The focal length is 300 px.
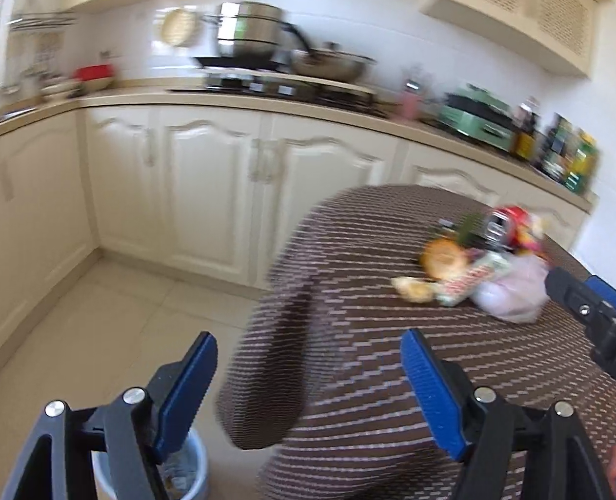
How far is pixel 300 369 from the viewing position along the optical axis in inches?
13.50

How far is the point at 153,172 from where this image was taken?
3.148 ft

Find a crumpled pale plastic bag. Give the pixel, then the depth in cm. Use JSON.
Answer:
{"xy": [513, 292], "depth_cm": 23.4}

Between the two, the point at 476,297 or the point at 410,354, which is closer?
the point at 410,354

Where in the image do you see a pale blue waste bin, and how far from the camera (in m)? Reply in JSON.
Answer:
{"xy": [188, 472], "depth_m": 0.557}

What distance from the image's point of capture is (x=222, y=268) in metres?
1.140

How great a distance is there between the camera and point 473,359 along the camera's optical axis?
0.200 m

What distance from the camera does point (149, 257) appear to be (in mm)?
1175

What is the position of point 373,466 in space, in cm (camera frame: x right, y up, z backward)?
(5.2, -17.2, -19.1)

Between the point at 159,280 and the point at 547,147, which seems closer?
the point at 547,147

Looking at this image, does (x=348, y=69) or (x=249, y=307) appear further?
(x=249, y=307)

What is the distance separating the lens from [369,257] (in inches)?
12.00

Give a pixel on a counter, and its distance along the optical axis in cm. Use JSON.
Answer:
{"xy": [228, 102], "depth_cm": 79.9}

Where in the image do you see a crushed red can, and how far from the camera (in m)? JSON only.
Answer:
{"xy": [503, 222], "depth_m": 0.372}

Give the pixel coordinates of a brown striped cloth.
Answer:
(403, 370)

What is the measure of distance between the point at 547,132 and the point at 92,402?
1934 mm

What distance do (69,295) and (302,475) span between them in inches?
50.58

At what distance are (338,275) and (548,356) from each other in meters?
0.231

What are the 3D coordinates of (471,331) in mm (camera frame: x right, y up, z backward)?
(144, -71, -229)

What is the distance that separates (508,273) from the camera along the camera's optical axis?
0.810 ft

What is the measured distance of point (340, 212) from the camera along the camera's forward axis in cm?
38.9

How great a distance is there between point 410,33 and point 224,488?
1799 millimetres
